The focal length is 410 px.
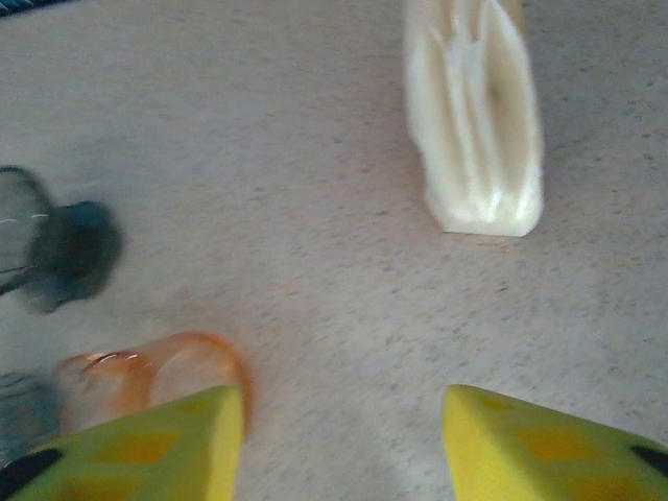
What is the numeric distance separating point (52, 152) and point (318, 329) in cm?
34.2

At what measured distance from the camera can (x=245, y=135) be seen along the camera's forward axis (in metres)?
0.363

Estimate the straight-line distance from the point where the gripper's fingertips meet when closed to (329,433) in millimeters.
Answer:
218

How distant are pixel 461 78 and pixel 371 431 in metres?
0.230

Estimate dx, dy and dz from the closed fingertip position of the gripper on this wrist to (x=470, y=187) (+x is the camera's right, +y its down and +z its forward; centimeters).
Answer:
(8.1, -7.6, 15.6)

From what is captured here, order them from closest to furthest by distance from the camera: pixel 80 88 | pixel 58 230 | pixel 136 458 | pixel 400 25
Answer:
pixel 136 458 < pixel 58 230 < pixel 400 25 < pixel 80 88

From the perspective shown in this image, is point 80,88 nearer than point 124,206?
No

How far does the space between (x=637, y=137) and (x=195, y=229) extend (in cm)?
34.5

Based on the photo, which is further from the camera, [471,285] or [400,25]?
[400,25]

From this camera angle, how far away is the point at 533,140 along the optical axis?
214 mm

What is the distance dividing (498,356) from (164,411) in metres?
0.245

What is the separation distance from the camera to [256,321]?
0.322m

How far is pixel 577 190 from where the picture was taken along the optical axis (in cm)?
28.4

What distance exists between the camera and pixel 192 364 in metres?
0.328

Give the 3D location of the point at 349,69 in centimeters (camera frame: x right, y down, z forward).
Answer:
(1.2, -16.0, 35.1)

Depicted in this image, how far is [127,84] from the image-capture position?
413 millimetres

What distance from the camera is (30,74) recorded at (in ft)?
1.487

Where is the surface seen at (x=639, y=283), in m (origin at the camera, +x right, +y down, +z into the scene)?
(0.197, 0.019, 0.262)

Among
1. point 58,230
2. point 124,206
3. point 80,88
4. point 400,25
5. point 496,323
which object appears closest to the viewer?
point 496,323

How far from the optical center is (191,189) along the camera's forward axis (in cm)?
36.5

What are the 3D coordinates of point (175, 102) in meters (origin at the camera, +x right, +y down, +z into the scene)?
(-0.154, -0.146, 0.391)

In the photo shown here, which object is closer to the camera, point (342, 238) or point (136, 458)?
point (136, 458)

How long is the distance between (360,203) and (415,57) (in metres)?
0.126

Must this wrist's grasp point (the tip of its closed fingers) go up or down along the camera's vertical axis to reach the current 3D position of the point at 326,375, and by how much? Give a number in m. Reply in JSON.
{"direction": "down", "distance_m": 0.054}

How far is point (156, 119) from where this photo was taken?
0.393m

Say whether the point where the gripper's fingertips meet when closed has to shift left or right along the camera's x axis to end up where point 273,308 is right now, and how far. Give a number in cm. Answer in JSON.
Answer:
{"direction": "left", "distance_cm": 5.0}

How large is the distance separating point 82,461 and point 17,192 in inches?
12.93
